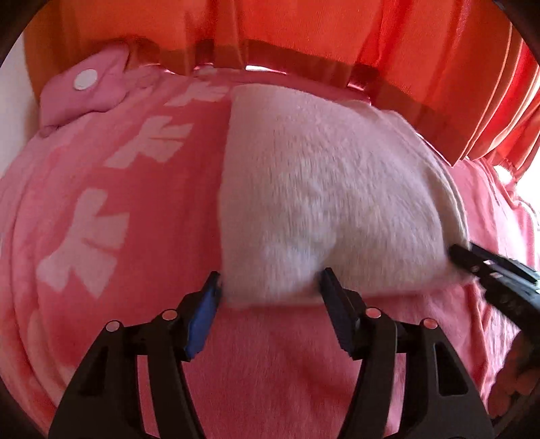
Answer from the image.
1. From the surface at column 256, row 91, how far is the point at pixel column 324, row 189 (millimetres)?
~112 mm
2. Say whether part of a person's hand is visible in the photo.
Yes, part of a person's hand is visible at the right edge.
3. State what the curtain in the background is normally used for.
A curtain is normally used to cover a window to block light or give privacy.
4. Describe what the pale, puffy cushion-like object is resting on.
It is resting on a pinkish-red fabric with lighter pink shapes on it.
